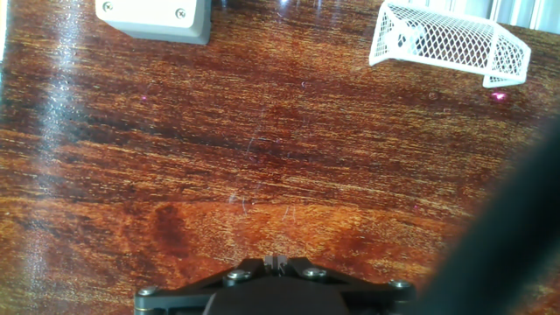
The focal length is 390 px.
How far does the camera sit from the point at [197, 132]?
Close to 14.7 inches.
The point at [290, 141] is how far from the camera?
Approximately 14.8 inches.
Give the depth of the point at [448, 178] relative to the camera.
The depth is 15.1 inches.
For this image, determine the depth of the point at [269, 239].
About 15.1 inches from the camera.
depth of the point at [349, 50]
It's 14.6 inches away.
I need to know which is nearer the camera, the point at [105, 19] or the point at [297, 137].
That's the point at [105, 19].
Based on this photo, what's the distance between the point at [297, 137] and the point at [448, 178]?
They're about 6.0 inches apart.
